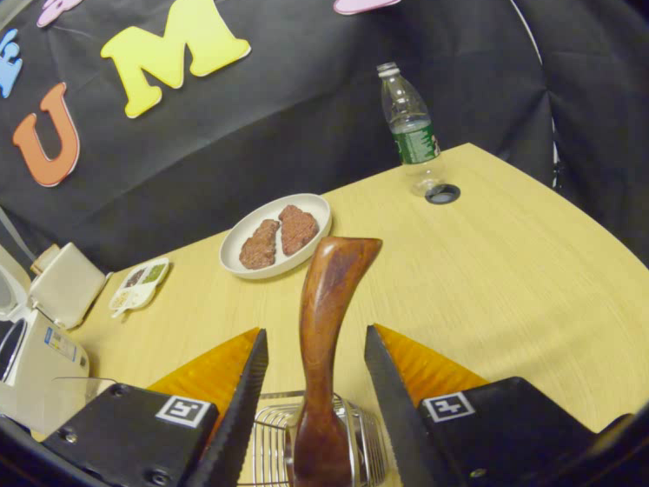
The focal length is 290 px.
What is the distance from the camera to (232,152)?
550 mm

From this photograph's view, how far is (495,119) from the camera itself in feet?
1.788

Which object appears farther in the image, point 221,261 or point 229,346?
point 221,261

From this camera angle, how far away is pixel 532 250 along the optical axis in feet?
0.752

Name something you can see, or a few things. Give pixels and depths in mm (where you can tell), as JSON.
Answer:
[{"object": "wire chopstick holder", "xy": [274, 459]}, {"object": "bottle", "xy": [409, 130], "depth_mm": 317}, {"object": "plate", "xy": [274, 234], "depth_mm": 438}, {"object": "wooden spoon", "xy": [321, 356], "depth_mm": 109}]

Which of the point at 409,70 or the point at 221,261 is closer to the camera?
the point at 221,261

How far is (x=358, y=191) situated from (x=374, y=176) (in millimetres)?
55

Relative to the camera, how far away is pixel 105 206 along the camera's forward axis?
0.577m

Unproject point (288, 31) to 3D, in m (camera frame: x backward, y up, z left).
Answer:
(-0.402, 0.482, 0.065)

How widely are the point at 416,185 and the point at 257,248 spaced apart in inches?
10.22

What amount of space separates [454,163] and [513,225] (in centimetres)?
20.3

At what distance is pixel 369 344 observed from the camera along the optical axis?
14.2cm

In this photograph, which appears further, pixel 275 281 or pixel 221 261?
pixel 221 261

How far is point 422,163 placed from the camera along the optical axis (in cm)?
34.9

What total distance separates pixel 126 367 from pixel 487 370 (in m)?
0.451

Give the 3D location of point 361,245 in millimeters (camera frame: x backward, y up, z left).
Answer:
(-109, -1, -15)

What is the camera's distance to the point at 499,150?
600 mm

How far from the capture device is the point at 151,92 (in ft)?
1.475
